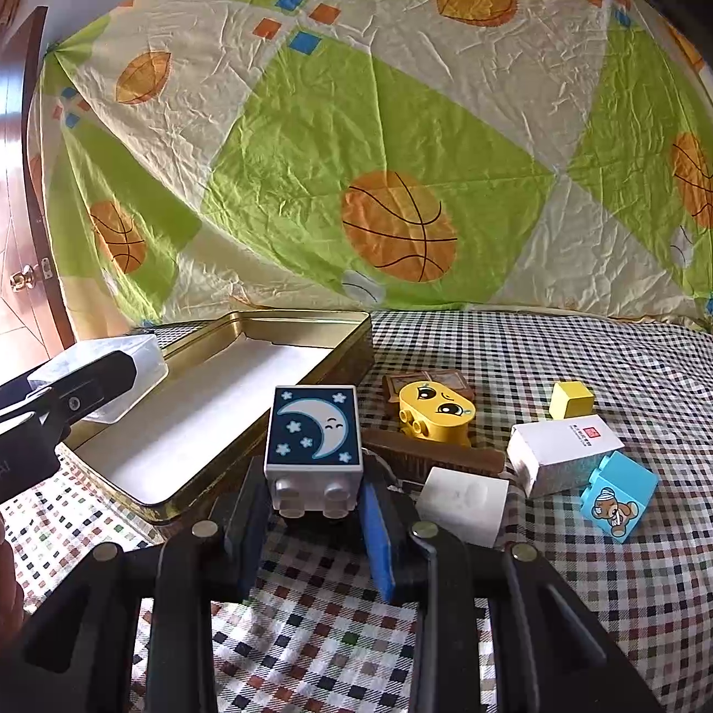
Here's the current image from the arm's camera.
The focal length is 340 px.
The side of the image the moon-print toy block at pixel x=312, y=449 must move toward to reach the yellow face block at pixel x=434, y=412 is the right.
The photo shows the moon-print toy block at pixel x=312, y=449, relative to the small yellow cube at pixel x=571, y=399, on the left.
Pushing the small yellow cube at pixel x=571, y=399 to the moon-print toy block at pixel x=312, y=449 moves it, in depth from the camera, closer
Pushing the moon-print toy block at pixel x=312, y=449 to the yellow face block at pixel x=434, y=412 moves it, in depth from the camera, farther
